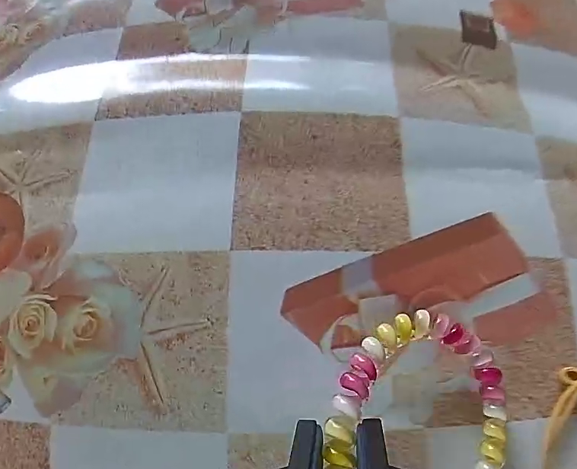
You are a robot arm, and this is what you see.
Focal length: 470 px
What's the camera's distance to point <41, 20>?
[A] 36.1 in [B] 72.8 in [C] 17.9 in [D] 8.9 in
[D]
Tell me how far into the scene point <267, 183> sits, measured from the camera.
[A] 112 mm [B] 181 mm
[B]
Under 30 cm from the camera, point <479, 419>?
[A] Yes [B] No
[A]
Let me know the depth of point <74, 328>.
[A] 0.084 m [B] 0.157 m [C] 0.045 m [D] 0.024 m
[B]
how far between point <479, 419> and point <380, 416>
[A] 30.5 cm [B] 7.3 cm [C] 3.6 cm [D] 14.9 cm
[C]
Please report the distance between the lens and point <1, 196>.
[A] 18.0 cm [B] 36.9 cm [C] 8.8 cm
[A]
